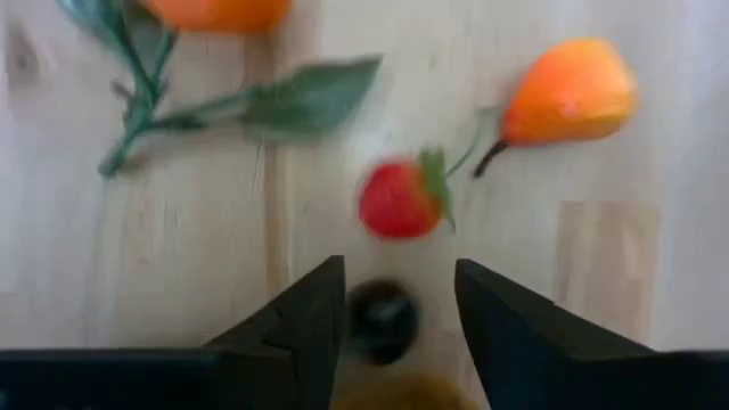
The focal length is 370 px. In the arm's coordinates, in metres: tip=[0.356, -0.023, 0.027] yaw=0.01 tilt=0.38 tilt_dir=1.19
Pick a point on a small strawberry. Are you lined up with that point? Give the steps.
Small strawberry: pixel (398, 199)
Going straight down, the gripper lands at: (391, 265)
Offset right in the image ≈ 0.001 m
Offset up in the image ≈ 0.022 m
Image right, in the arm's axes = (cos(yaw), sin(yaw)) = (cos(0.01), sin(0.01)) = (1.000, 0.010)
Image up, in the arm's axes = (-sin(yaw), cos(yaw)) = (-0.010, 1.000)
Move = offset right × image right + offset up × image up = 0.001 × (1.000, 0.010) + 0.022 × (-0.010, 1.000) = (0.001, 0.022) m
Target = tip + move = (0.356, -0.023) + (0.001, 0.022) = (0.357, -0.001) m
Length of the move = √(0.001² + 0.022²) = 0.022 m
Lined up (within 0.02 m)? 0.022 ≥ 0.02, so no
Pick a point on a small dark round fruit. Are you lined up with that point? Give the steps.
Small dark round fruit: pixel (383, 321)
Going straight down, the gripper lands at: (391, 265)
Offset right in the image ≈ -0.003 m
Offset up in the image ≈ -0.017 m
Image right, in the arm's axes = (cos(yaw), sin(yaw)) = (cos(0.01), sin(0.01)) = (1.000, 0.010)
Image up, in the arm's axes = (-sin(yaw), cos(yaw)) = (-0.010, 1.000)
Move = offset right × image right + offset up × image up = -0.003 × (1.000, 0.010) + (-0.017) × (-0.010, 1.000) = (-0.003, -0.017) m
Target = tip + move = (0.356, -0.023) + (-0.003, -0.017) = (0.353, -0.040) m
Length of the move = √((-0.003)² + (-0.017)²) = 0.017 m
Lined up (within 0.02 m)? 0.017 < 0.02, so yes
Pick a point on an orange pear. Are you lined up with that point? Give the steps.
Orange pear: pixel (568, 92)
Going straight down, the gripper lands at: (391, 265)
Offset right in the image ≈ 0.047 m
Offset up in the image ≈ 0.052 m
Image right, in the arm's axes = (cos(yaw), sin(yaw)) = (cos(0.01), sin(0.01)) = (1.000, 0.010)
Image up, in the arm's axes = (-sin(yaw), cos(yaw)) = (-0.010, 1.000)
Move = offset right × image right + offset up × image up = 0.047 × (1.000, 0.010) + 0.052 × (-0.010, 1.000) = (0.046, 0.052) m
Target = tip + move = (0.356, -0.023) + (0.046, 0.052) = (0.402, 0.029) m
Length of the move = √(0.046² + 0.052²) = 0.069 m
Lined up (within 0.02 m)? 0.069 ≥ 0.02, so no
